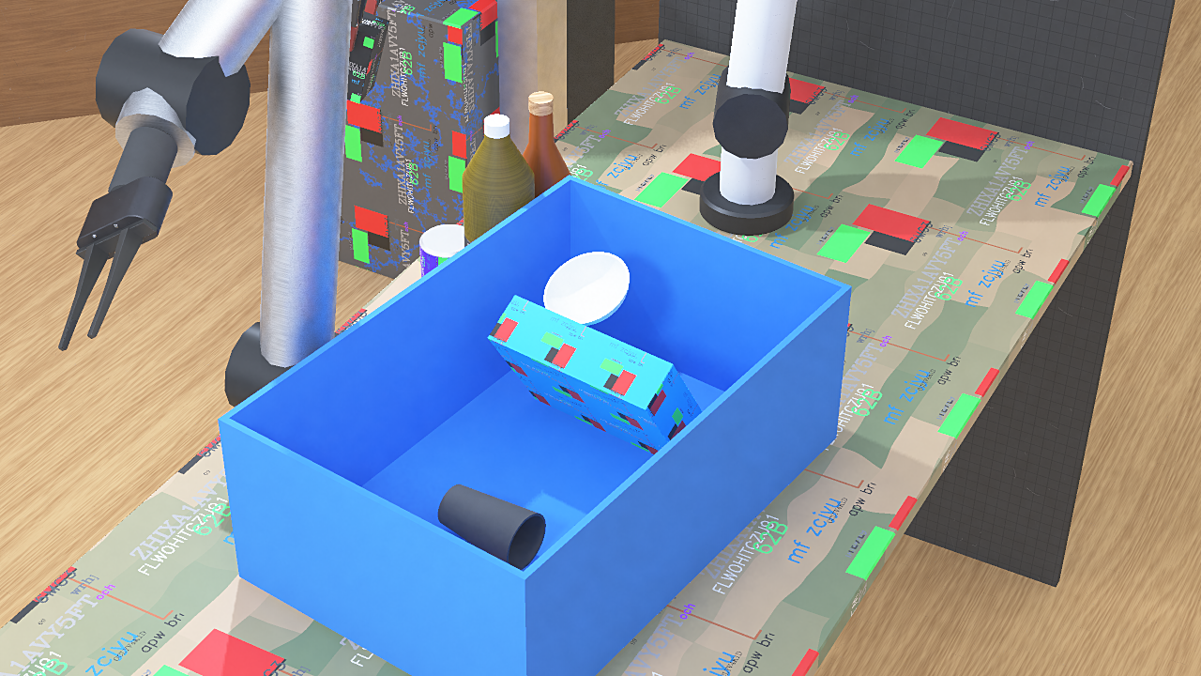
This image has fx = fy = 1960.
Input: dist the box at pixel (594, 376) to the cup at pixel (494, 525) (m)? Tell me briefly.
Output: ~0.20 metres
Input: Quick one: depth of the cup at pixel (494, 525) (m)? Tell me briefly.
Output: Close to 2.12 metres.
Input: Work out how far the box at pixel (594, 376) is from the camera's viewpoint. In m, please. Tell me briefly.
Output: It's about 2.19 metres away.
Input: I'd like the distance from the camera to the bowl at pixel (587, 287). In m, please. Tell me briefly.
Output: 2.32 metres or so.
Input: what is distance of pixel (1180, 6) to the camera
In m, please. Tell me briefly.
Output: Maybe 5.16 metres.
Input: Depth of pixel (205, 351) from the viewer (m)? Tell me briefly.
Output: Pixel (205, 351) sits about 3.90 metres away.
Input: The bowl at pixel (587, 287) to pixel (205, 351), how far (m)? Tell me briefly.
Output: Roughly 1.76 metres in a straight line.
